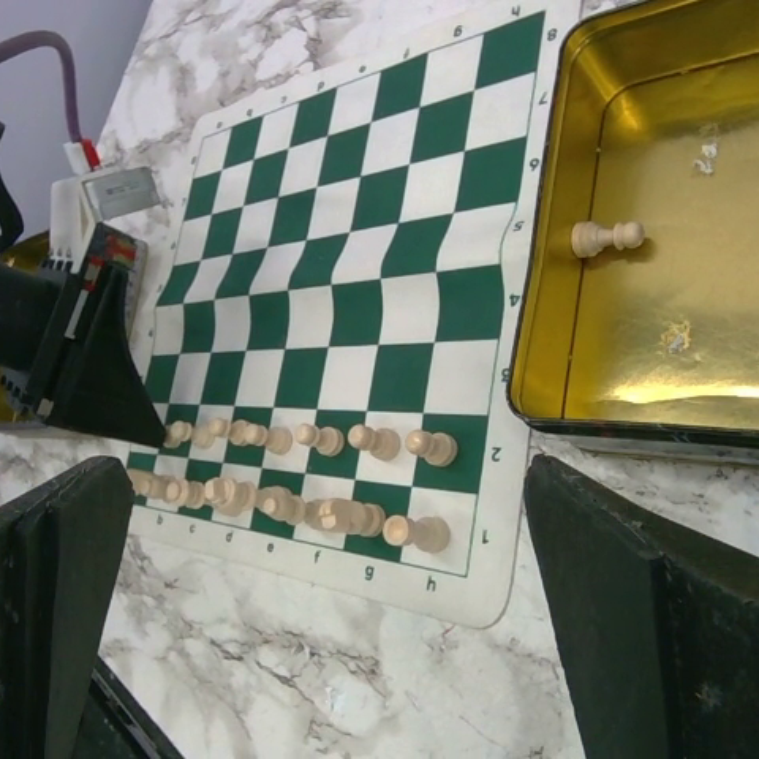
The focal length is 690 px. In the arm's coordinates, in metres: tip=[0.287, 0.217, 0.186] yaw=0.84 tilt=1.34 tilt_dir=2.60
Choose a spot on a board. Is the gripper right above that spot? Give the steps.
Board: pixel (328, 317)
Spot straight below the gripper: (609, 559)
Offset right in the image: about -0.142 m
Offset up in the image: about 0.154 m
Image right, in the arm's axes = (cos(yaw), sin(yaw)) = (cos(0.84), sin(0.84)) = (0.667, 0.745)
Image up, in the arm's axes = (-sin(yaw), cos(yaw)) = (-0.745, 0.667)
Move = offset right * image right + offset up * image up = -0.142 * (0.667, 0.745) + 0.154 * (-0.745, 0.667) = (-0.209, -0.003) m
Goal = tip + move = (0.287, 0.217) + (-0.209, -0.003) = (0.078, 0.214) m
Length of the move = sqrt((-0.209)^2 + (-0.003)^2) = 0.209 m
Lined up (within 0.02 m)? 0.209 >= 0.02, so no
